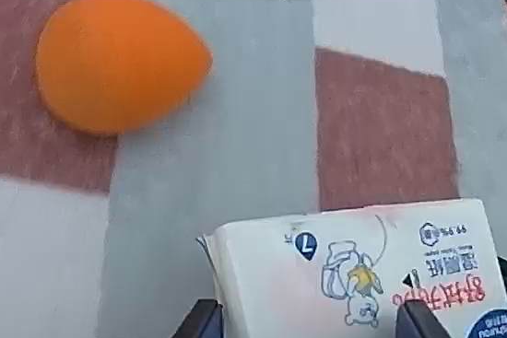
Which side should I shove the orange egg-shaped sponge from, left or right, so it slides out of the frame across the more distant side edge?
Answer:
Left.
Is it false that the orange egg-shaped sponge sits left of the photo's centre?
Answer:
No.
